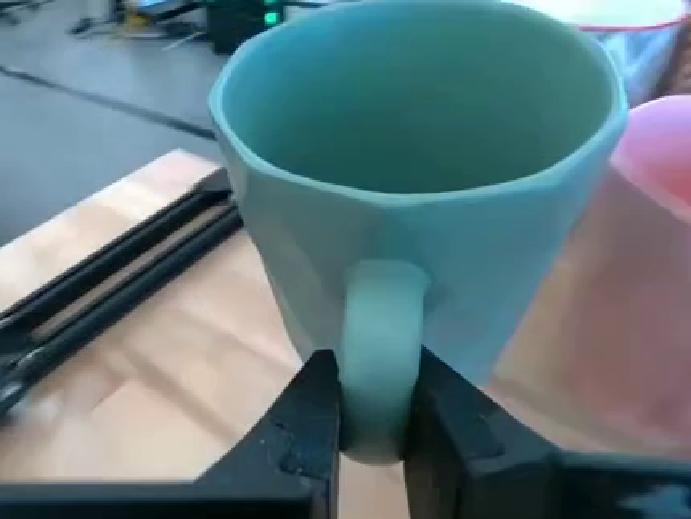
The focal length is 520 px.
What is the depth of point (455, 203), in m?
0.09
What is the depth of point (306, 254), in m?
0.10
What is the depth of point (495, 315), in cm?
11.8
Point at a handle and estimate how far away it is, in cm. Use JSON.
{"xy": [381, 344], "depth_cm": 8.9}
